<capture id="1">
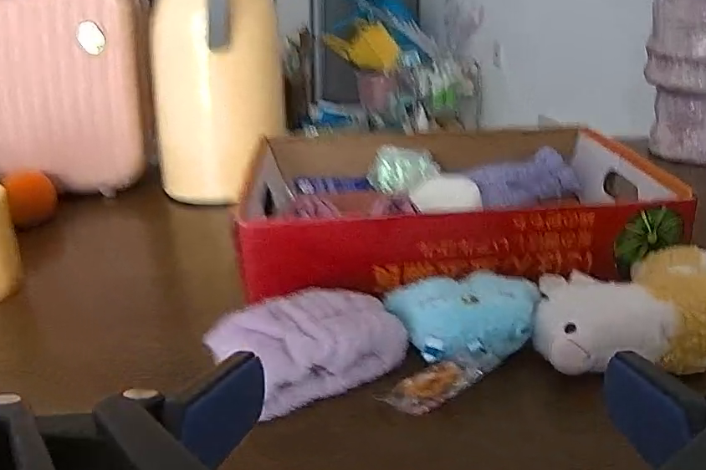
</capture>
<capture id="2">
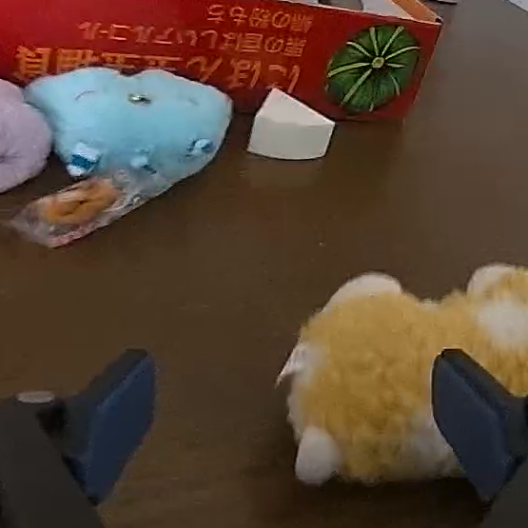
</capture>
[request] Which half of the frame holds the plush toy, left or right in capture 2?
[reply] Left.
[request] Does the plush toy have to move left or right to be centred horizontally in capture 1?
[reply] Left.
